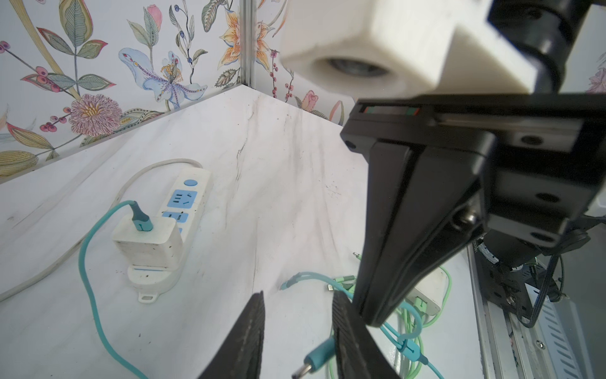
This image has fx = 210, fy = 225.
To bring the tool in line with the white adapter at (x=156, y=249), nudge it left.
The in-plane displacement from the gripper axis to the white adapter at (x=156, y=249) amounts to 149 millimetres left and 68 millimetres down.
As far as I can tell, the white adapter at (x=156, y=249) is 221 millimetres from the camera.
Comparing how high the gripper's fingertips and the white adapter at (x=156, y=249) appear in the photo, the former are lower.
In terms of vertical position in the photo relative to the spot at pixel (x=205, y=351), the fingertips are further up.
